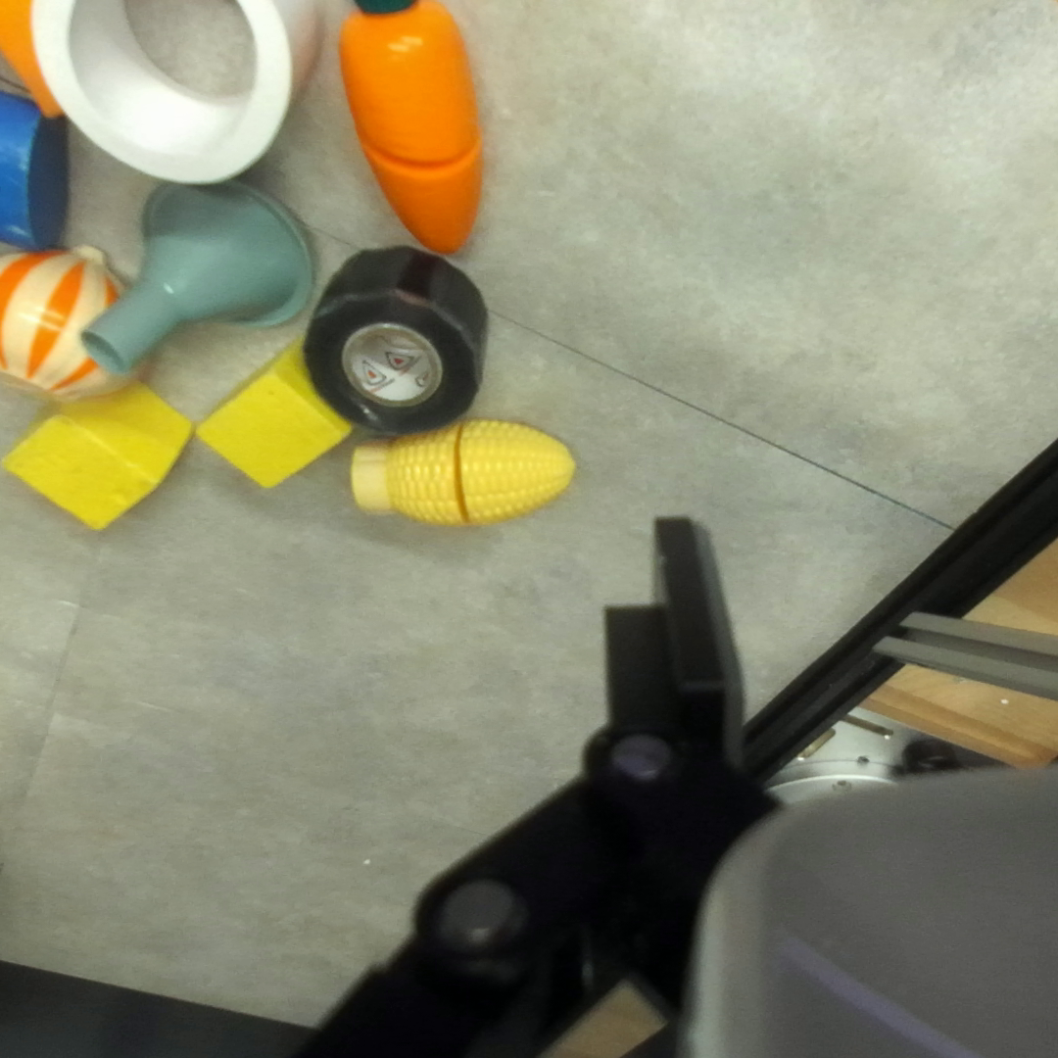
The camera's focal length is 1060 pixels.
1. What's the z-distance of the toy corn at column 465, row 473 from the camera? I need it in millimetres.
362 mm
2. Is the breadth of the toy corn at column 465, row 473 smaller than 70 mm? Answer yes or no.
yes
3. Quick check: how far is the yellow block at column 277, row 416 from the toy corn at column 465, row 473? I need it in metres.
0.064 m
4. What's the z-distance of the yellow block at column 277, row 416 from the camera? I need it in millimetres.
349 mm
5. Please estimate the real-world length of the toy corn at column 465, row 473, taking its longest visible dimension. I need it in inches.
3.1 in
